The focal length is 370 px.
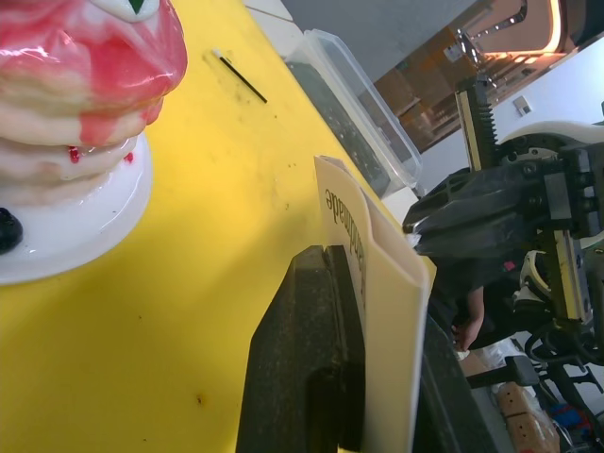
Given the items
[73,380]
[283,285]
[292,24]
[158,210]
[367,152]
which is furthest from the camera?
[292,24]

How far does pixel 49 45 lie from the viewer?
84 millimetres

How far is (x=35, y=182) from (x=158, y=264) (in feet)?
0.186

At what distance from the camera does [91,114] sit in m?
0.101

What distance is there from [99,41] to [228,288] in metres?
0.114

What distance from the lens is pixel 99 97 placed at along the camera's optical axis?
0.097 meters

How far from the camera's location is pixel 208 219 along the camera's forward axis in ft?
0.622

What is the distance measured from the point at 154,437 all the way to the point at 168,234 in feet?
0.263

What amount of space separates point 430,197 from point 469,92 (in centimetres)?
7.2

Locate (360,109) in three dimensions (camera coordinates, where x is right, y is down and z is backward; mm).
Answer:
(63, -128, -407)

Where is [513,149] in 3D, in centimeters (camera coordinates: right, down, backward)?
(9.8, -3.6, -17.3)

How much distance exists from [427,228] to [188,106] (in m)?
0.168

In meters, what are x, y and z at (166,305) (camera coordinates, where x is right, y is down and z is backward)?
(-0.054, 0.031, -0.147)

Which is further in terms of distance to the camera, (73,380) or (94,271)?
(94,271)

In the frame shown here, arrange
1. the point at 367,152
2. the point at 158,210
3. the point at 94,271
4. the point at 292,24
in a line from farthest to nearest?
1. the point at 292,24
2. the point at 367,152
3. the point at 158,210
4. the point at 94,271

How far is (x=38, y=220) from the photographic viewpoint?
0.379 ft

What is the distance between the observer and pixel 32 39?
3.20 inches

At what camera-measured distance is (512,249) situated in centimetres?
14.6

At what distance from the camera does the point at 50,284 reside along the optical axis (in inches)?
4.76

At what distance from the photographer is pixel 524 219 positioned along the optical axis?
147mm

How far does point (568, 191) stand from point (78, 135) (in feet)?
0.564

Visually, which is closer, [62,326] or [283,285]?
[283,285]

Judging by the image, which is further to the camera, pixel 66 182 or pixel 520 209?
pixel 520 209
